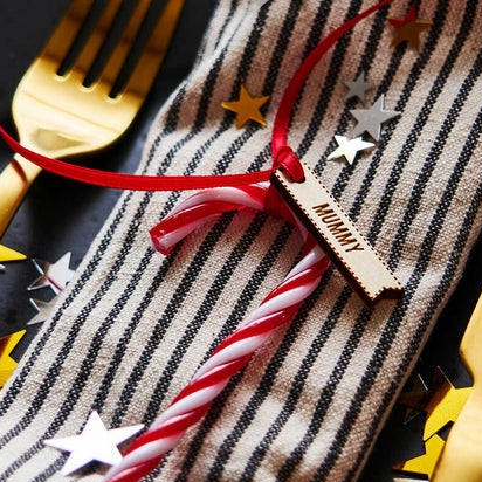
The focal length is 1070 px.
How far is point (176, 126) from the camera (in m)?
0.223
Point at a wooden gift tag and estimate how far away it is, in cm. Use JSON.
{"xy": [337, 236], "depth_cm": 19.4}
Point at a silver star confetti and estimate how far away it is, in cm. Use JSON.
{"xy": [93, 443], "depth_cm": 19.1}
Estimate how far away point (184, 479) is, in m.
0.188
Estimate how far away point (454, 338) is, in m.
0.210
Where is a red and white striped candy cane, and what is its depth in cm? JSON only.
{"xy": [220, 357], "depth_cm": 18.8}
